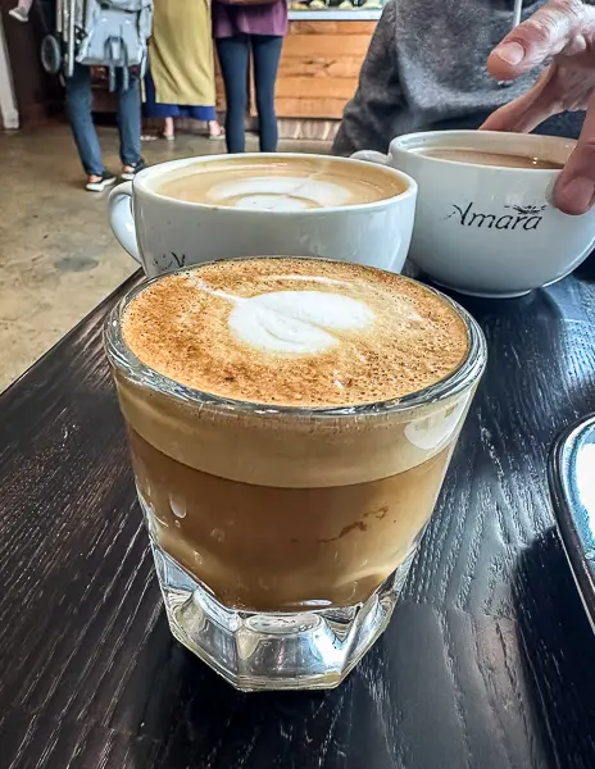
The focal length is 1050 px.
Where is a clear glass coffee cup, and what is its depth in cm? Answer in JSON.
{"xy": [286, 510], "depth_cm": 25.0}
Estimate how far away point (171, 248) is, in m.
0.36
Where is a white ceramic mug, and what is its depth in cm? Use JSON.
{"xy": [253, 227], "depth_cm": 34.5}
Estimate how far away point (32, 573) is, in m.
0.30
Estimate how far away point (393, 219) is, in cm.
36.3
